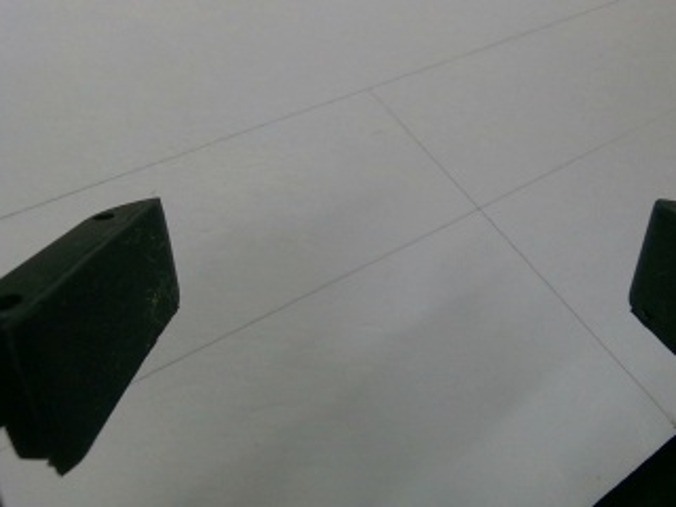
Point (546, 224) is how far from the camera? In cm, please. Round it.
Answer: ~19 centimeters
I'd like to know the distance between point (408, 432) and point (459, 288). In cm, please. Round it.
Answer: ~6 centimeters
distance from camera to point (408, 432)? In cm, please. Round it.
Answer: ~15 centimeters
Point (533, 421) farther than point (129, 286) by? In cm, please. Round it.
Answer: ~7 centimeters
I'd like the distance from the camera to point (125, 113). In cm, please. Round it.
Answer: ~23 centimeters
How far off is point (275, 358) from whoever took this picture? In cm, please. Round it.
Answer: ~16 centimeters
Find the distance between point (459, 288) and the camera. In cm, please. Round it.
Answer: ~18 centimeters
